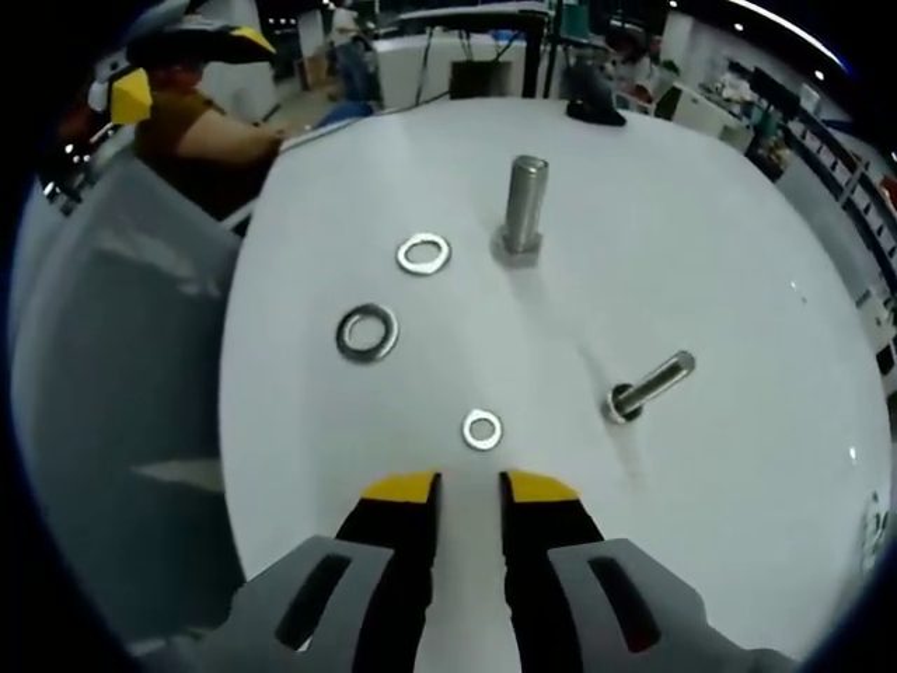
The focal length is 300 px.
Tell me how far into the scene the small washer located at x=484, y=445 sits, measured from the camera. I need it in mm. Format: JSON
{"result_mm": 130}
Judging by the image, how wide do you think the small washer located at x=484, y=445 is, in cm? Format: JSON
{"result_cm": 1.8}
